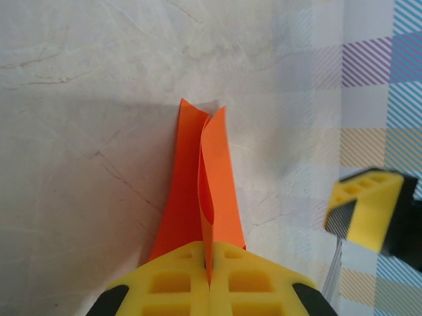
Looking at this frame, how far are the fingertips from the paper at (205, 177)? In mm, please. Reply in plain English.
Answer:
From the fingertips, the distance to the paper at (205, 177) comes to 41mm.
